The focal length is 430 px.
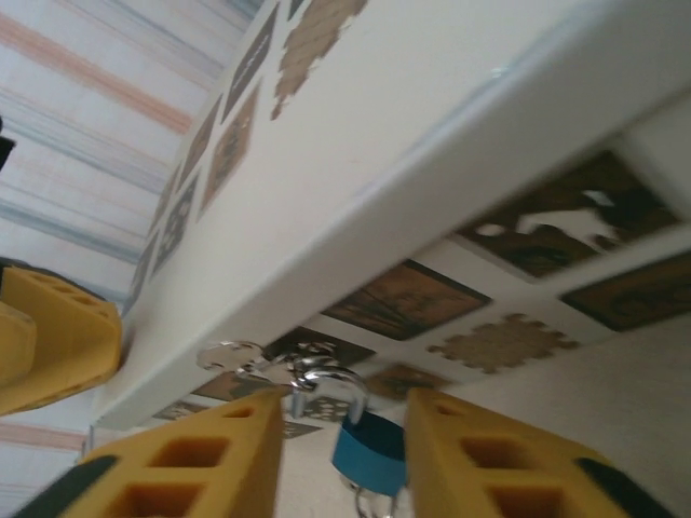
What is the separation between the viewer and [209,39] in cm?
69.5

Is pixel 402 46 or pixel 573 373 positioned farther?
pixel 573 373

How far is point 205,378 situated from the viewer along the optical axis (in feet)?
0.363

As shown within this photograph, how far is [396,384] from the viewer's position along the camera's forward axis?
0.126m

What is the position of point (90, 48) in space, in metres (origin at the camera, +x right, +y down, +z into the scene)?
(-0.370, -0.305, 0.616)

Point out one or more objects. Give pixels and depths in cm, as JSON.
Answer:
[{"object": "white box", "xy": [454, 139], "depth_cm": 4.8}]

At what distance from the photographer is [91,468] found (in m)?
0.062

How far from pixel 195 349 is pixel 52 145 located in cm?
66.4

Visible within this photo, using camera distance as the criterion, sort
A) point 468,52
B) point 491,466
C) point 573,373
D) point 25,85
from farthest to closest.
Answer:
point 25,85 → point 573,373 → point 491,466 → point 468,52

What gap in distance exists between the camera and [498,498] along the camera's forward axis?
0.190ft

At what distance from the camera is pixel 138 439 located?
70 mm

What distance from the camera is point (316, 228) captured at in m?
0.064

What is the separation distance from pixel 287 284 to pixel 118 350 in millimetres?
110

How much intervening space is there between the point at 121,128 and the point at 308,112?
672mm

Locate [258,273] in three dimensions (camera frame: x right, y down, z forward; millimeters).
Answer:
(-15, 3, 75)

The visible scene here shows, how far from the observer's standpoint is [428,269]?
7.4 centimetres

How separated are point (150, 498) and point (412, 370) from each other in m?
0.073

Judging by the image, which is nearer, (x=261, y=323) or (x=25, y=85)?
(x=261, y=323)
